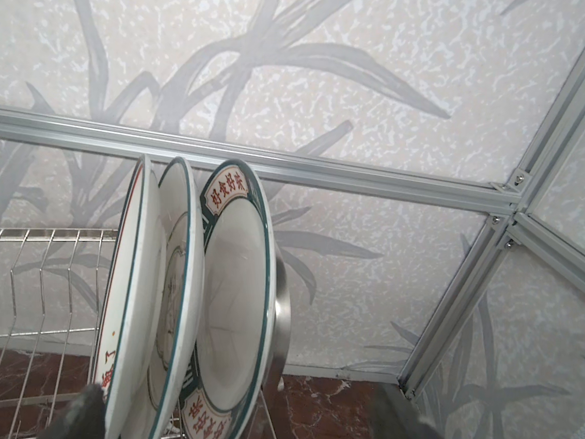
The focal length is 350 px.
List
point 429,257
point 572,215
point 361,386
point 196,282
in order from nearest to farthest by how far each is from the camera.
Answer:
point 196,282 < point 572,215 < point 429,257 < point 361,386

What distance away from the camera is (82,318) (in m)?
0.582

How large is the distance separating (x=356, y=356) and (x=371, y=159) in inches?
15.51

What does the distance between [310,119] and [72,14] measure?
12.57 inches

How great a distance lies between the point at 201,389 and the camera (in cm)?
28.3

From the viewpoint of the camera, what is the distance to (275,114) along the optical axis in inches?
18.46

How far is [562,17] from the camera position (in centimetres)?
47.2

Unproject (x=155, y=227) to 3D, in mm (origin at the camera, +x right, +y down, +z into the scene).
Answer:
(-78, 4, 187)

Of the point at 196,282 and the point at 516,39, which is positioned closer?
the point at 196,282

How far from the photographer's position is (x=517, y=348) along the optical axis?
0.581 meters

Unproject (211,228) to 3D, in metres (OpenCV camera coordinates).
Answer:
(-0.079, 0.008, 0.324)

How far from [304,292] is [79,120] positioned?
0.443m

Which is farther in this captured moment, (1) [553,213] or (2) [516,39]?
(1) [553,213]

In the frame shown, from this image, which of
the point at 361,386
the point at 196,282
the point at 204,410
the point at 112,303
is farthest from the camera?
the point at 361,386

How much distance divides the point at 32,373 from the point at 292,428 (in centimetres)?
43.5

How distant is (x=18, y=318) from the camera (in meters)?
0.557

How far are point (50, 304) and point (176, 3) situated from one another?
1.670ft

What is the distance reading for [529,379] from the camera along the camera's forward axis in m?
0.561

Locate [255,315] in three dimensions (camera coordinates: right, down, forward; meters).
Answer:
(-0.025, 0.056, 0.221)

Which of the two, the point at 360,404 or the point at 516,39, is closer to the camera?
the point at 516,39

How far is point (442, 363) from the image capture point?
71.7 centimetres

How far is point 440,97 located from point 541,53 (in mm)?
123

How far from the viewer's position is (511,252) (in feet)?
1.951
